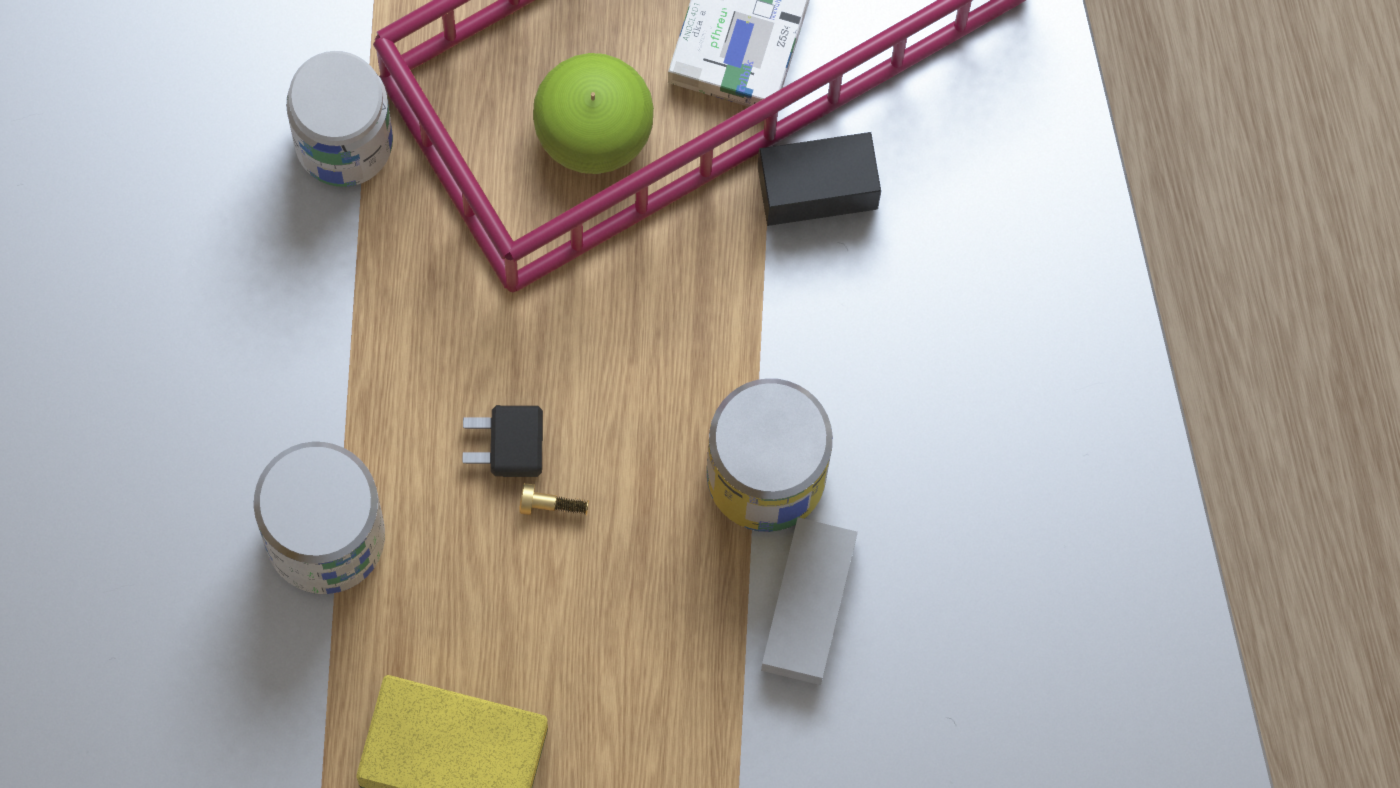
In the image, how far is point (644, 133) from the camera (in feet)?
10.924

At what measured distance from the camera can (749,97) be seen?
132.32 inches

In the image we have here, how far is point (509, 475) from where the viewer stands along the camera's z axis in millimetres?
3322

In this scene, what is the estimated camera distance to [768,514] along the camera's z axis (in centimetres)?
326.6

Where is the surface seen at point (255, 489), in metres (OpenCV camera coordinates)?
(-0.265, 0.057, 3.217)

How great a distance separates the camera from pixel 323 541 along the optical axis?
320.7 centimetres

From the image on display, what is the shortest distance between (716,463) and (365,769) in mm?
283

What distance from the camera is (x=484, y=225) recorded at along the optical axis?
3.275 metres

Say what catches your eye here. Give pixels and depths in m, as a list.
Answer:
- box (819, 178): 3.325 m
- can (319, 517): 3.210 m

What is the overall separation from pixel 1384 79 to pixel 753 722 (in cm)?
127.6

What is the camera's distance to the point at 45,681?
3.298m

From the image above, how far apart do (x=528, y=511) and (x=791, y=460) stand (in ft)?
0.609

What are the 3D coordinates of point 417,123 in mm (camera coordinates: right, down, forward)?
(-176, -168, 3363)

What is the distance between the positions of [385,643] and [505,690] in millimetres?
79

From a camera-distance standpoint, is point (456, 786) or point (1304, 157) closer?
point (456, 786)

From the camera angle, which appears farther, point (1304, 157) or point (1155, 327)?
point (1304, 157)

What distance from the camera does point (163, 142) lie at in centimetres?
337.3
